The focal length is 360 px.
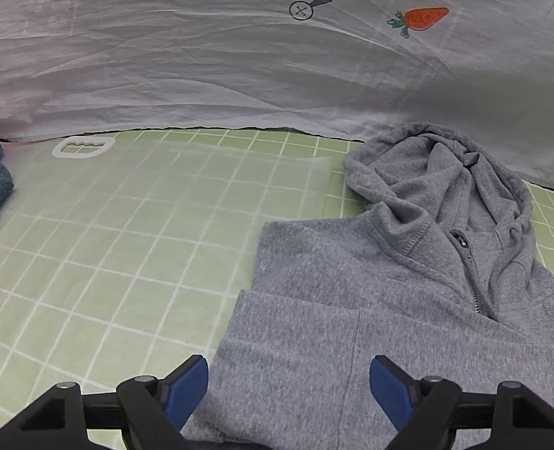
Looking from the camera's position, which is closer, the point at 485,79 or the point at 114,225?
the point at 114,225

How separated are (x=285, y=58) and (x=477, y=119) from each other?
0.262 m

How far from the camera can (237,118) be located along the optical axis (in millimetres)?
462

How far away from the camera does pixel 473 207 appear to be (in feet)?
1.168

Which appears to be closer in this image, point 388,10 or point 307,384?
point 307,384

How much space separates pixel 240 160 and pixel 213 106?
0.120m

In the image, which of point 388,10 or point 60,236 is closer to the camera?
point 60,236

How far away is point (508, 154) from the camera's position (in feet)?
1.409

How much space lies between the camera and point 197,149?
41.3 centimetres

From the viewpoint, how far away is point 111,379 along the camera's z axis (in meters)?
0.203

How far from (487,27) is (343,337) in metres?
0.396

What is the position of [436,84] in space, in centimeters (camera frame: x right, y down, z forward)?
(19.5, -18.3, 39.7)

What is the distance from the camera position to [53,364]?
206 mm

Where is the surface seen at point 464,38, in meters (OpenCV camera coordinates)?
(0.219, -0.234, 0.349)

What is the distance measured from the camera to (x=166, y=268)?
0.276 m

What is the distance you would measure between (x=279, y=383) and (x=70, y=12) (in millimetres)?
523

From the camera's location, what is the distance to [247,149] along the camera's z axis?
0.416m

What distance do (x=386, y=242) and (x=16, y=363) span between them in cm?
30.1

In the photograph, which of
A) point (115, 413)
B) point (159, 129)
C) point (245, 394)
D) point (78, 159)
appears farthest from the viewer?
point (159, 129)

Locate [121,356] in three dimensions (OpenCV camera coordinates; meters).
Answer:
(-0.107, 0.086, 0.216)

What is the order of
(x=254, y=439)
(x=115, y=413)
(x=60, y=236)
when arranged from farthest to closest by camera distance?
(x=60, y=236), (x=254, y=439), (x=115, y=413)

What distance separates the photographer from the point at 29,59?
0.391 metres
